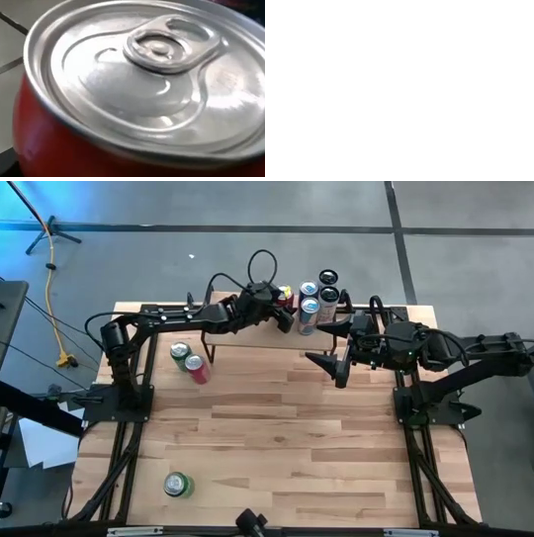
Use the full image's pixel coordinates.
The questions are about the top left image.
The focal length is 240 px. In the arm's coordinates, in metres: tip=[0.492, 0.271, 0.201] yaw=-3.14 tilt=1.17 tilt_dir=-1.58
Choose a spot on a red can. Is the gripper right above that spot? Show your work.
Red can: pixel (157, 119)
Where the gripper would land: (120, 148)
Error right in the image ≈ 0.006 m
Error up in the image ≈ -0.018 m, after correcting for the viewing angle (in raw pixels, the point is above the landing spot)
Image right, in the arm's axes = (cos(yaw), sin(yaw)) = (cos(-3.14), sin(-3.14)) = (-1.000, -0.002)
Image up, in the arm's axes = (-sin(yaw), cos(yaw)) = (0.002, -1.000)
Move = error right × image right + error up × image up = 0.006 × (-1.000, -0.002) + (-0.018) × (0.002, -1.000) = (-0.006, 0.018) m
Goal = tip + move = (0.492, 0.271) + (-0.006, 0.018) = (0.486, 0.289) m
Length of the move = √((-0.006)² + 0.018²) = 0.019 m
Lined up (within 0.02 m)? 0.019 < 0.02, so yes
